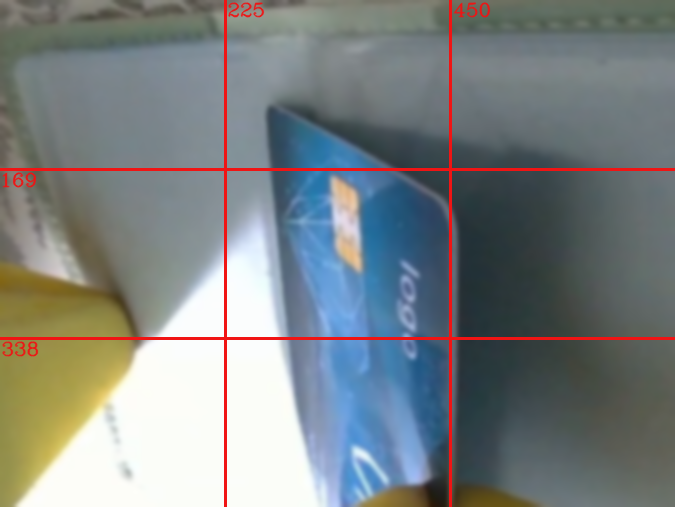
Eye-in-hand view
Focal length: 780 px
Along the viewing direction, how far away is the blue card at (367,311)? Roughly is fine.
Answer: 104 mm
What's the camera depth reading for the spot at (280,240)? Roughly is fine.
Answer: 126 mm
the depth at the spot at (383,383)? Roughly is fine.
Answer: 104 mm
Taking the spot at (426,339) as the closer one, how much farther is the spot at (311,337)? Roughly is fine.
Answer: 32 mm
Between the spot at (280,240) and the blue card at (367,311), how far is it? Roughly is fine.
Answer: 27 mm
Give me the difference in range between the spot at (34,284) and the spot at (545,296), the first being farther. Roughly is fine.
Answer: 58 mm
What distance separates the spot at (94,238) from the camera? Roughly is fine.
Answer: 173 mm
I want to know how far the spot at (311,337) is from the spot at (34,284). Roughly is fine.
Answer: 66 mm
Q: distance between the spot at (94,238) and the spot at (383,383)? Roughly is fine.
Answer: 92 mm
